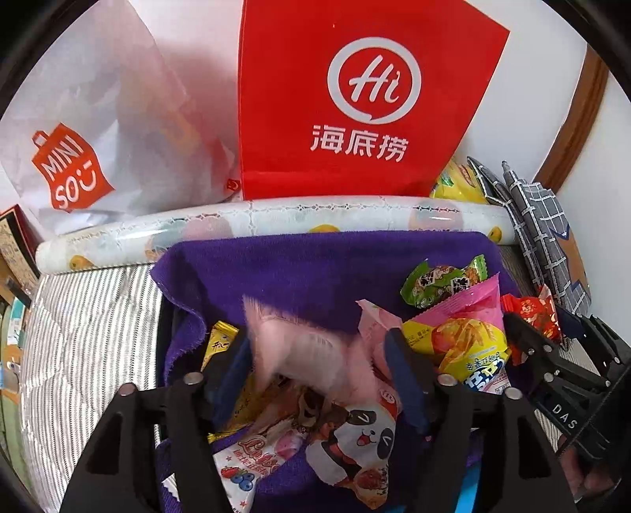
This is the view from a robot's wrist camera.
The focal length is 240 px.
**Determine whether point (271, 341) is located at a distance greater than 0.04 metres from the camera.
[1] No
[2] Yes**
[2]

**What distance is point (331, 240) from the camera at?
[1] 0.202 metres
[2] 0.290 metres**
[1]

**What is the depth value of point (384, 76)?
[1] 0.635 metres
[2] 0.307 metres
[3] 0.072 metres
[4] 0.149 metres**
[4]

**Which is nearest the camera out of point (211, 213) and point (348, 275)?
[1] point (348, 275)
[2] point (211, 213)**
[2]

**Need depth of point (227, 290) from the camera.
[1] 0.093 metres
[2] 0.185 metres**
[2]

